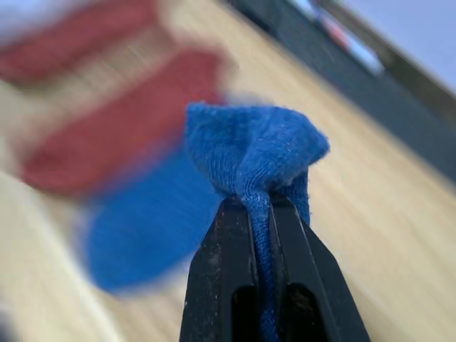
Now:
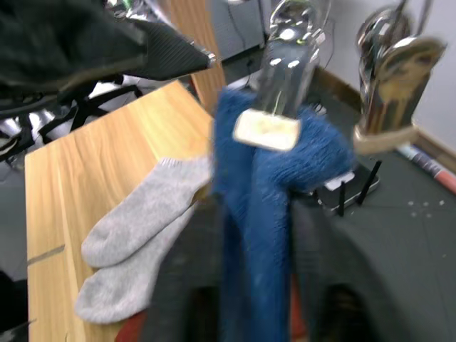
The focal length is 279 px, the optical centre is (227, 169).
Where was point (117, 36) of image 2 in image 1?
moved
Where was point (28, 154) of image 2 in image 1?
out of view
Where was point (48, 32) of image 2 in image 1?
moved
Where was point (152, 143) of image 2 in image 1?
out of view
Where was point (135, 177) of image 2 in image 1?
out of view
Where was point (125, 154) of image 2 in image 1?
out of view
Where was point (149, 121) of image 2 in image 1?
out of view
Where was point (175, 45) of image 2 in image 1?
moved
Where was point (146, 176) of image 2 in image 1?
out of view
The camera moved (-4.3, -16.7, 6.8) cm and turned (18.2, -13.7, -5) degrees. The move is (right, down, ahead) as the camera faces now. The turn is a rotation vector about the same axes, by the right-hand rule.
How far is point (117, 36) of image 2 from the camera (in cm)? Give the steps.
Same point in image 1: it moved, so can't triangulate
Estimated depth ≈ 8.0 cm
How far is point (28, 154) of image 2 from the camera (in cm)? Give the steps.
Same point in image 1: out of view, so can't triangulate
Estimated depth ≈ 45.9 cm
